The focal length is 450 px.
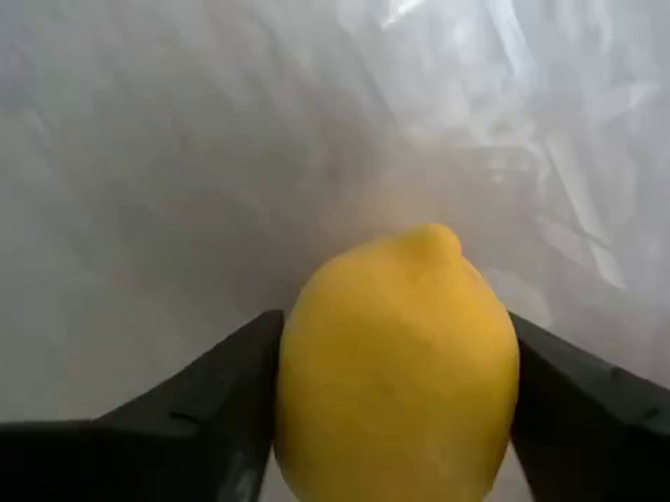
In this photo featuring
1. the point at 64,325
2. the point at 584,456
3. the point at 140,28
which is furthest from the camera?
the point at 64,325

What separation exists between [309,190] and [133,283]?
53 mm

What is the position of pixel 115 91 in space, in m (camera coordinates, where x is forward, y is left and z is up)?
(0.103, 0.050, 0.036)

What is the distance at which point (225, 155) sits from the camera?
0.357ft

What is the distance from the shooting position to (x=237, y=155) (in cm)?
10.9

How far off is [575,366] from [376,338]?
3.3 centimetres

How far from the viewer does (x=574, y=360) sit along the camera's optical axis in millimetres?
76

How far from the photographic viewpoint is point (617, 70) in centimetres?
10.5

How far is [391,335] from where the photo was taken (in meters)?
0.08

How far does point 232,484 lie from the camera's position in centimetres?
7.0

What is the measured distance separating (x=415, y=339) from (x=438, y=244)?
0.066ft

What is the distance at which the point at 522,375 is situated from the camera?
8.4cm

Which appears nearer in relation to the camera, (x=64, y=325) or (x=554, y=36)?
(x=554, y=36)

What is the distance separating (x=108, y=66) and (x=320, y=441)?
9.2 cm

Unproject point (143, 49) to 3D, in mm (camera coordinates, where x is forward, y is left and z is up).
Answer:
(100, 43, 45)

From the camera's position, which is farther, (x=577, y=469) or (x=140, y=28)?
(x=140, y=28)

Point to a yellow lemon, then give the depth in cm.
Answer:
(399, 360), 7.7 cm

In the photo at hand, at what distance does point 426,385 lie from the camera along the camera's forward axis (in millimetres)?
76
